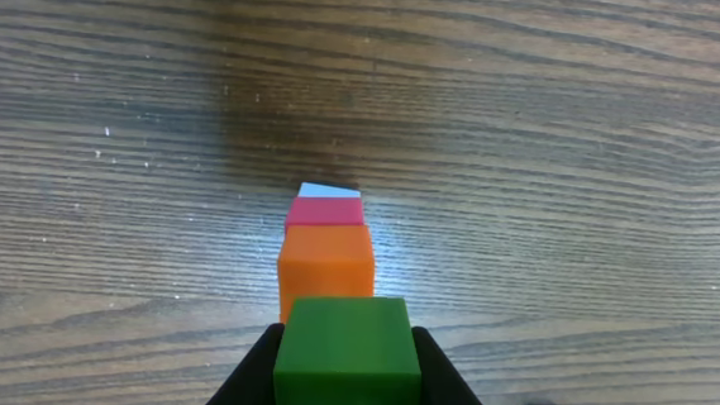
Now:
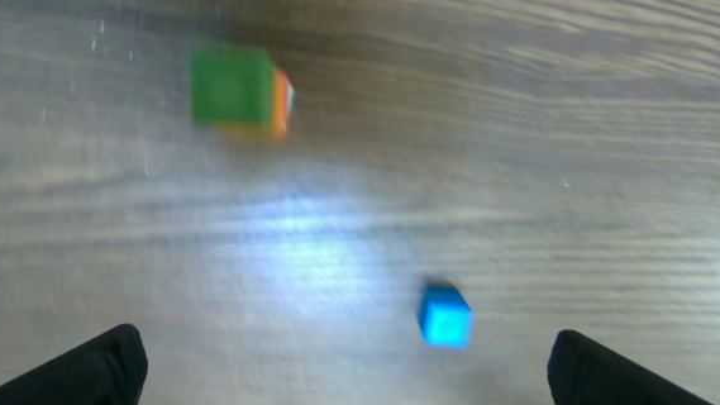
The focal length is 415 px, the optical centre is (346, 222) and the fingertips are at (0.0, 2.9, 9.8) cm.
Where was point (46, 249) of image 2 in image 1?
[63, 384]
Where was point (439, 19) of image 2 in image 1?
[558, 93]
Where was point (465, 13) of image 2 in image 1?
[593, 83]
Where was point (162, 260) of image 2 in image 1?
[201, 389]
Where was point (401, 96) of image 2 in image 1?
[503, 193]
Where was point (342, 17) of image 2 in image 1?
[424, 97]
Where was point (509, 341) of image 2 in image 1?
out of view
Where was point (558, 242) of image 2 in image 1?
[695, 352]
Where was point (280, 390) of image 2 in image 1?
out of view
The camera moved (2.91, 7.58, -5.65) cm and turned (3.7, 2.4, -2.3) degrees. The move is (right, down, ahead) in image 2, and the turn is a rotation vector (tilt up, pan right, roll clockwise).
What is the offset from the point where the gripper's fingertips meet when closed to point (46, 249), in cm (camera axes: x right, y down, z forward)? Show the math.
Match in image 1: (63, 384)
Lens distortion: small
With the camera's turn undone = (63, 384) rotated by (-3.7, -2.4, 2.3) degrees = (21, 409)
Disparity in y = 409 - 249 = 160 px
Pixels from centre = 409 - 222 = 187 px
Depth = (focal length * move down - pixels from centre * move ahead) / disparity = (415 * 7.58 - 187 * (-5.65)) / 160 = (3145.7 - (-1056.55)) / 160 = 4202.25 / 160 = 26.3 cm
Right of the camera ≈ -19.3 cm
Down from the camera ≈ 1.8 cm
From the fingertips = (right, down, depth) - fingertips = (-19.3, 1.8, 26.3) - (0.0, 2.9, 9.8) = (-19.3, -1.1, 16.5) cm
Between the fingers? no
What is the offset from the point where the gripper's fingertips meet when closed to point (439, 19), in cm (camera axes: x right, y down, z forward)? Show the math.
Match in image 1: (558, 93)
Lens distortion: small
With the camera's turn undone = (558, 93) rotated by (-3.7, -2.4, 2.3) degrees = (537, 132)
Disparity in y = 132 - 19 = 113 px
Pixels from centre = 132 - 222 = -90 px
Depth = (focal length * move down - pixels from centre * move ahead) / disparity = (415 * 7.58 - (-90) * (-5.65)) / 113 = (3145.7 - 508.5) / 113 = 2637.2 / 113 = 23.3 cm
Right of the camera = (x - centre x) * depth / focal length = (439 - 346) * 23.3 / 415 = 5.2 cm
Down from the camera = (y - centre y) * depth / focal length = (19 - 222) * 23.3 / 415 = -11.4 cm
From the fingertips = (right, down, depth) - fingertips = (5.2, -11.4, 23.3) - (0.0, 2.9, 9.8) = (5.2, -14.3, 13.5) cm
Between the fingers? no
